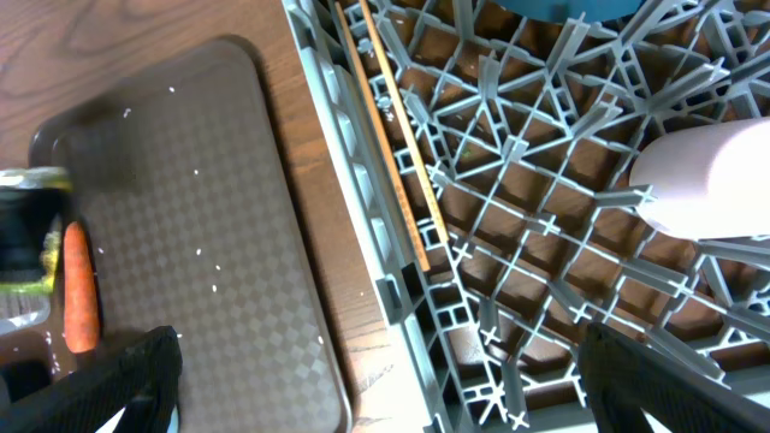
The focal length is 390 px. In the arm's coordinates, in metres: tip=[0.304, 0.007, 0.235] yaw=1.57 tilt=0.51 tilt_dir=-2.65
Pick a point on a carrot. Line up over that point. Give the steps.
Carrot: at (81, 304)
Going straight down, the gripper lands at: (454, 262)
Error right in the image ~ -0.385 m
Error up in the image ~ -0.058 m
Image right, in the arm's axes = (cos(yaw), sin(yaw)) = (cos(1.57), sin(1.57)) = (0.001, 1.000)
Image up, in the arm's axes = (-sin(yaw), cos(yaw)) = (-1.000, 0.001)
Move = error right * image right + error up * image up = -0.385 * (0.001, 1.000) + (-0.058) * (-1.000, 0.001) = (0.058, -0.385) m
Target = tip + move = (0.304, 0.007) + (0.058, -0.385) = (0.362, -0.378) m
Length of the move = sqrt(0.058**2 + (-0.385)**2) = 0.389 m
Lined up to begin with (within 0.02 m)? 0.389 >= 0.02, so no
